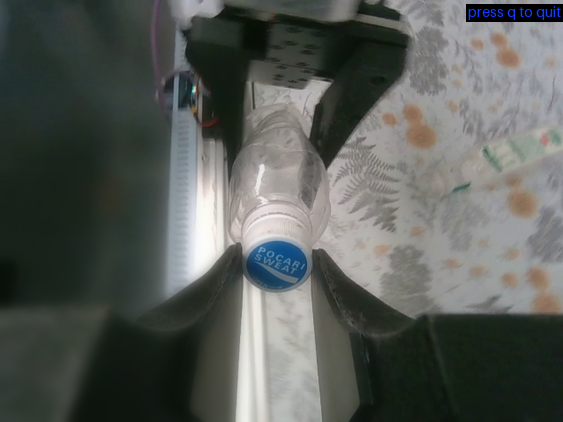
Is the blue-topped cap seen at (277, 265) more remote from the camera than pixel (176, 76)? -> No.
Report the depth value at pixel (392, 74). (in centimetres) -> 14.9 cm.
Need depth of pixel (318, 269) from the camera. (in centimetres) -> 11.9 cm.
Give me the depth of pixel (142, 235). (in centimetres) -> 49.5 cm.
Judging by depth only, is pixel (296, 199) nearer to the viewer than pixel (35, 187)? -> Yes.
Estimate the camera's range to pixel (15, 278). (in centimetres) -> 47.0 cm.
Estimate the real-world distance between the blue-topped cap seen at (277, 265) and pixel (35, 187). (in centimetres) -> 53.9 cm.
